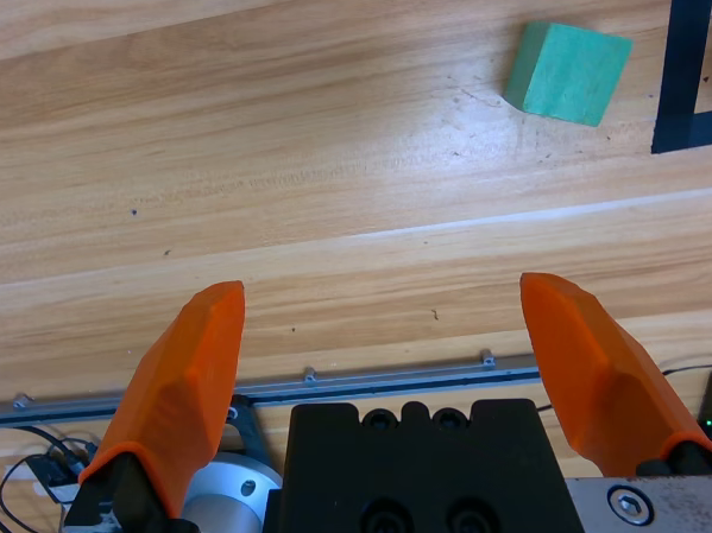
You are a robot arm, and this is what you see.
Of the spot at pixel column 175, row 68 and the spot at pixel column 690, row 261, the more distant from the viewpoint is the spot at pixel column 690, row 261.
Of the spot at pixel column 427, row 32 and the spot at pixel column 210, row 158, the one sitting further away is the spot at pixel column 210, row 158.
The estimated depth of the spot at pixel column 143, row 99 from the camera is 10.8 inches.
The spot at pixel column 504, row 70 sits 10.2 inches from the camera.
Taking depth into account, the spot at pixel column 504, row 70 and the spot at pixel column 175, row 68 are 7.3 inches apart.
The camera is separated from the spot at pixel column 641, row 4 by 9.4 inches.
